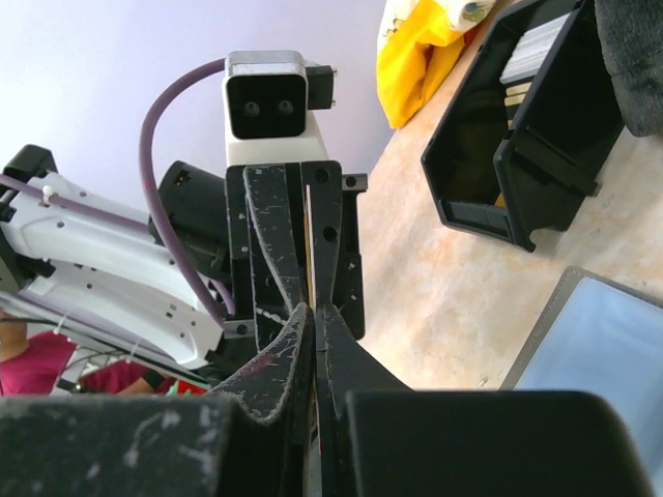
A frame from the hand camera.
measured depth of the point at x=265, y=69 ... 22.6 cm
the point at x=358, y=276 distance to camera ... 25.4 cm
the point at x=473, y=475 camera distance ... 3.0 cm
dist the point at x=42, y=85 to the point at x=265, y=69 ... 65.2 cm
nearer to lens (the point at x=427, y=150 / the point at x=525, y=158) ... the point at x=525, y=158
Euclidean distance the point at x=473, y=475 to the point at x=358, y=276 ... 22.4 cm
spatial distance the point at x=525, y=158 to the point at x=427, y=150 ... 11.2 cm
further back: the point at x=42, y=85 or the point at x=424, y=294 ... the point at x=42, y=85
